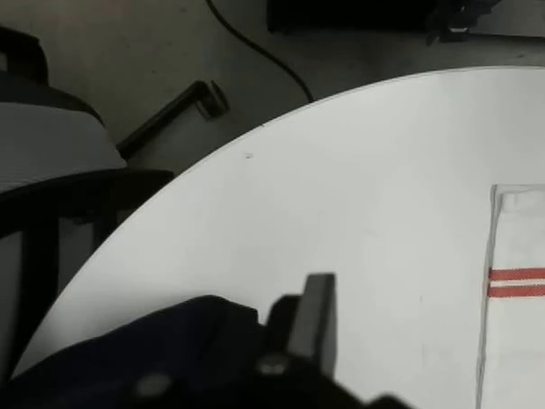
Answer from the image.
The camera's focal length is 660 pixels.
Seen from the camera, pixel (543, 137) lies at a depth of 54.0 cm.
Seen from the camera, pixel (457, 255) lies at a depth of 55.9 cm.
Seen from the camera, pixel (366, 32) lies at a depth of 146.9 cm.
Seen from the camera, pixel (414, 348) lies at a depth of 56.5 cm.
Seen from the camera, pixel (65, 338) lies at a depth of 60.9 cm.
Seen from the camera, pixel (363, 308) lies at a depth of 57.0 cm.
